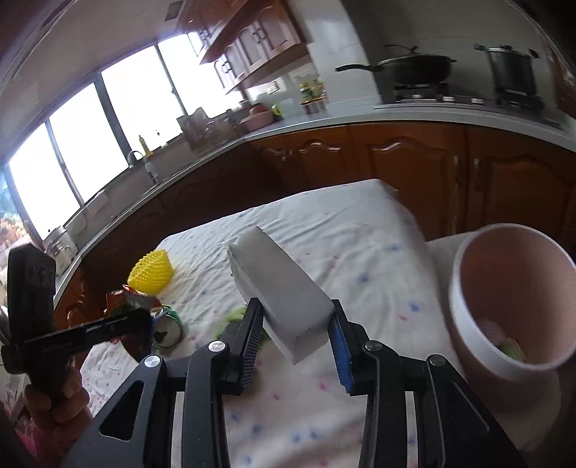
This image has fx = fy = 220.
The distance separating point <378, 212> and the white foam block @ <277, 288> is roughly 278 millimetres.
In this image, the depth of the white foam block @ <277, 288> is roughly 109 millimetres.
Seen from the camera, point <454, 147> lies at a depth of 467 millimetres.
Between point <378, 212> and point <429, 266>, the one closer to the camera is point <429, 266>.
Point <147, 243> has a depth from the camera of 1187 millimetres.
Depth-wise, point <252, 154> exceeds point <359, 99> by 556 millimetres.
From the viewpoint of this photo, point <166, 216> is 1230 millimetres away.
